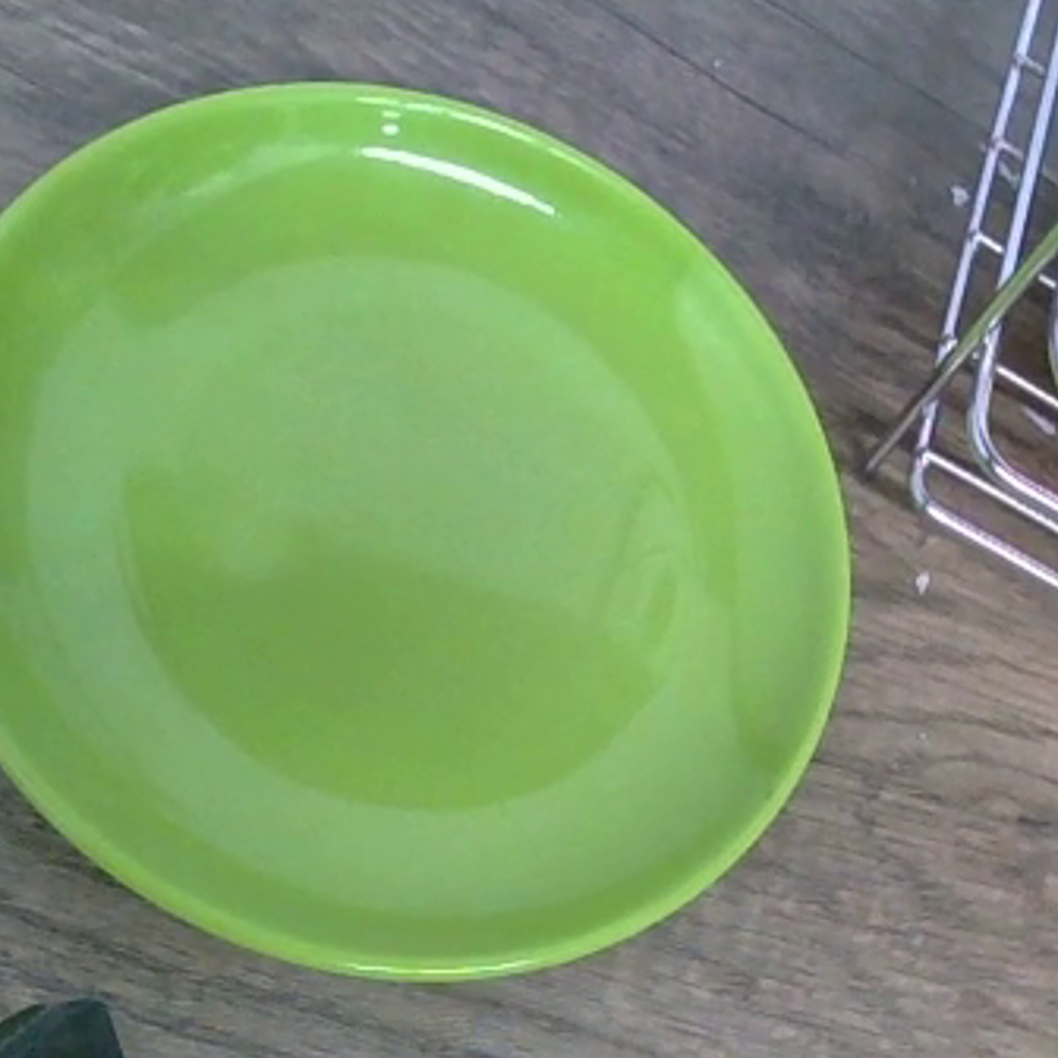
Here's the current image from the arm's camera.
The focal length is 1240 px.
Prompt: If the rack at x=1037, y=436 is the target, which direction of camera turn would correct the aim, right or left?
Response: right

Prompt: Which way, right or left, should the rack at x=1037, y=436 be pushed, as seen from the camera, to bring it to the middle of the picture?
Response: left

